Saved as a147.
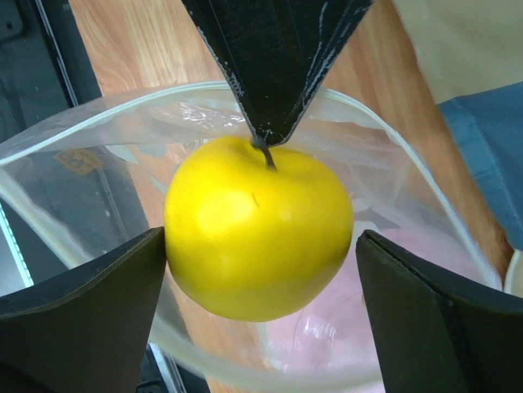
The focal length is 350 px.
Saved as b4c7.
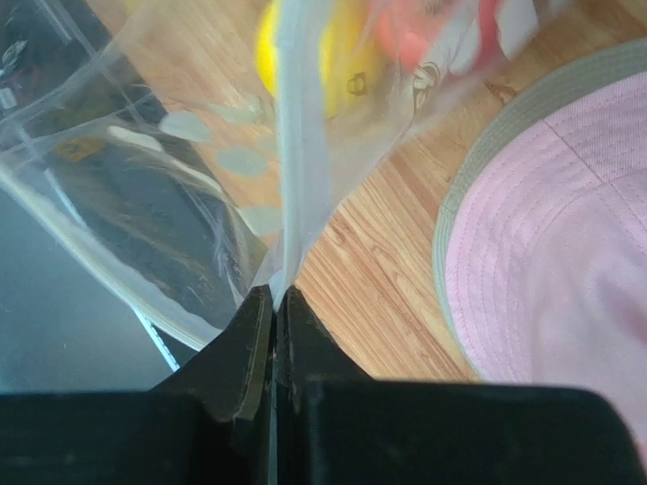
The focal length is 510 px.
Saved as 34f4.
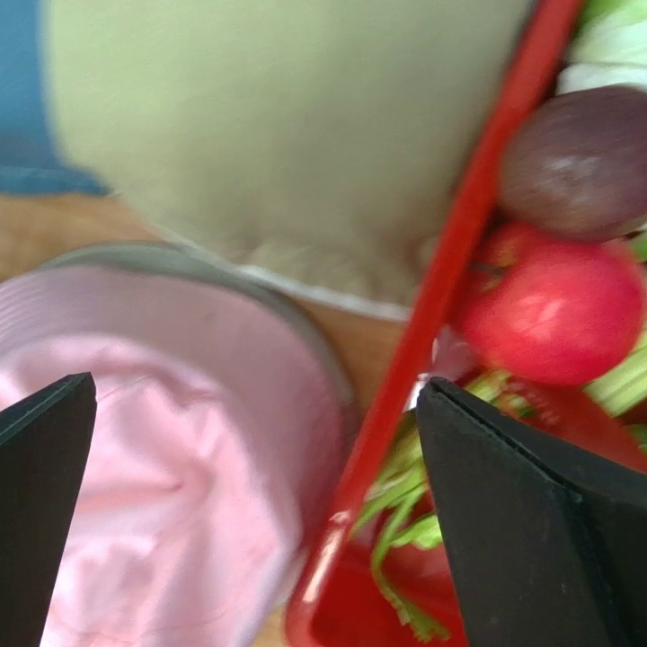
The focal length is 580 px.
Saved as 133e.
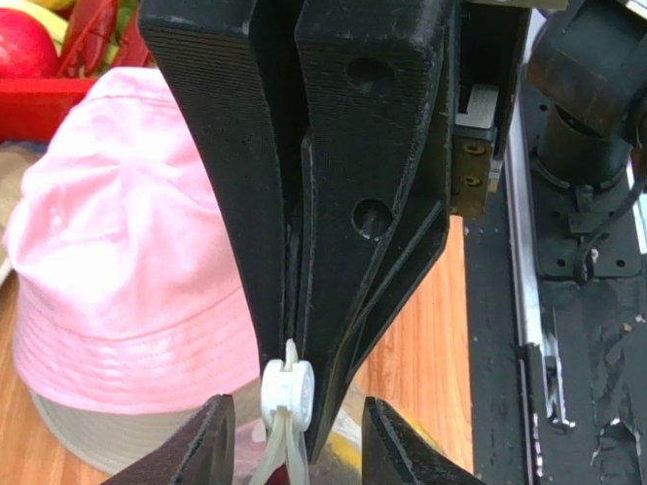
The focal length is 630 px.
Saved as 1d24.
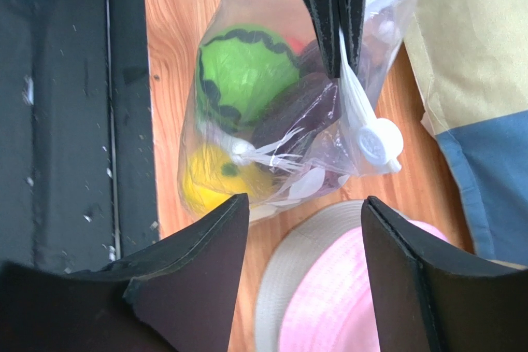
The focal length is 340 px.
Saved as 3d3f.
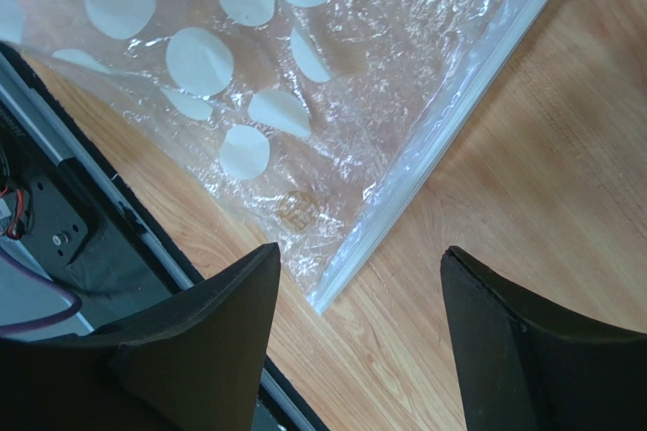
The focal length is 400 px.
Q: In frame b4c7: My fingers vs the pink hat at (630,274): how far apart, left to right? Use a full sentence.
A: The TCP must translate sideways to align with the pink hat at (630,274), by 12.7 centimeters right.
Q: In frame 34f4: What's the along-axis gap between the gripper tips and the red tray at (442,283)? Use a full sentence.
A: The remaining forward travel before the fingers are even with the red tray at (442,283) is 9.1 centimeters.
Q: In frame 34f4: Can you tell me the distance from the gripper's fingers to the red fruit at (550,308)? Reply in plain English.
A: Straight-line range from the fingertips to the red fruit at (550,308): 15.4 centimeters.
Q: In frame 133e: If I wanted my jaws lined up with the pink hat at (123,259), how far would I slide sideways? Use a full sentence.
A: The sideways correction needed to align the end effector with the pink hat at (123,259) is 9.4 centimeters left.
